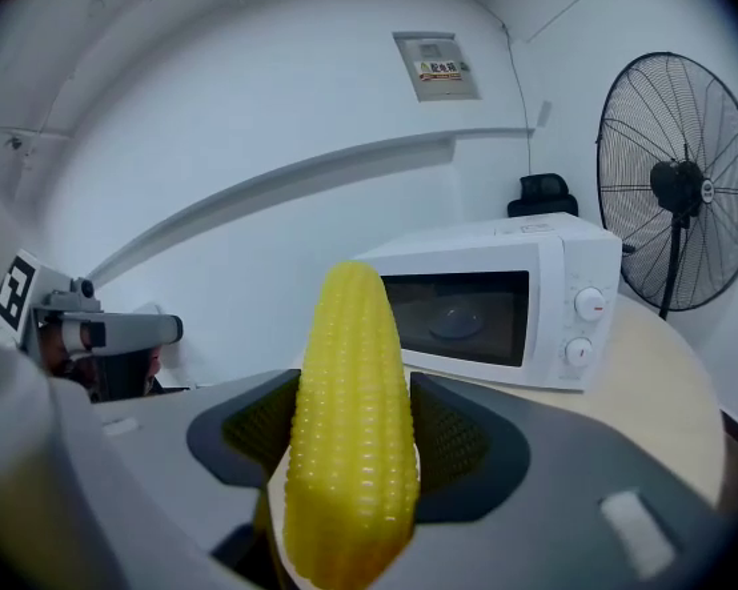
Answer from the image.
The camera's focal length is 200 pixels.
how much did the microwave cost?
can't tell from the photo
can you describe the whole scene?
it's a white-walled room seen through a wide-angle camera, with a gray gripper holding a yellow corn cob in the foreground. a white microwave with two knobs sits on a pale round-edged table, and a big black fan stands to the right. another gray device with a black and white marker is on the left, and a metal panel with a warning label is up on the wall.
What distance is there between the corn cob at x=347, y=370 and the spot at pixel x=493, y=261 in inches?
Approximately 10.1 in
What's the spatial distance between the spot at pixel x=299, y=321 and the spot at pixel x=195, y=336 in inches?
Approximately 37.2 in
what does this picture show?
a gripper is holding a yellow corn cob upright in front of a white microwave on a table.
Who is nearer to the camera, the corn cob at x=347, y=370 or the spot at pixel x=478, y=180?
The corn cob at x=347, y=370
